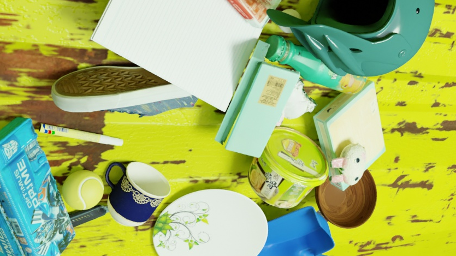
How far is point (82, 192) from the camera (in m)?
0.795
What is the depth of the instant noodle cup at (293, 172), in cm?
95.4
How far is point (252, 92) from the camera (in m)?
0.800
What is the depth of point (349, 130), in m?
0.993
